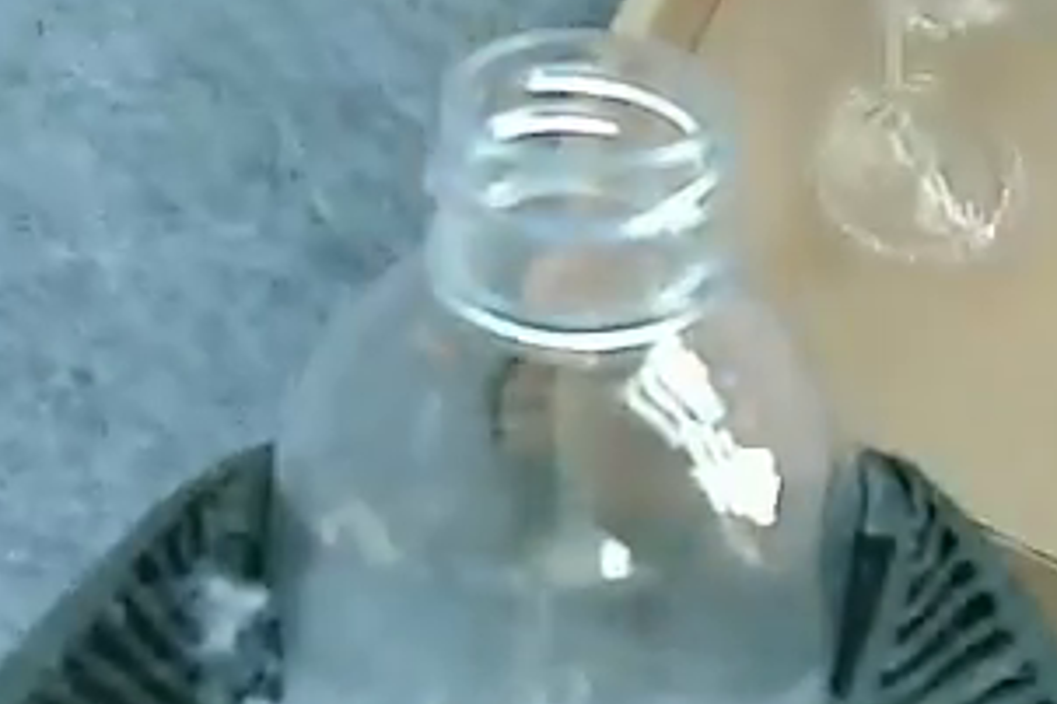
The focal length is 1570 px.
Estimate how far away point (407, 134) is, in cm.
26.6
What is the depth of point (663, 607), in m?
0.111
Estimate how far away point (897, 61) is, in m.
0.273
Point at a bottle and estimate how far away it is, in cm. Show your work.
Location: (561, 457)
Edge pixels: (281, 521), (819, 558)
Apparent size = sqrt((819 - 281)^2 + (558 - 521)^2) = 539 px
Physical size: about 3.9 cm
Depth = focal length * physical size / apparent size = 1570 * 3.9 / 539 = 11.4 cm
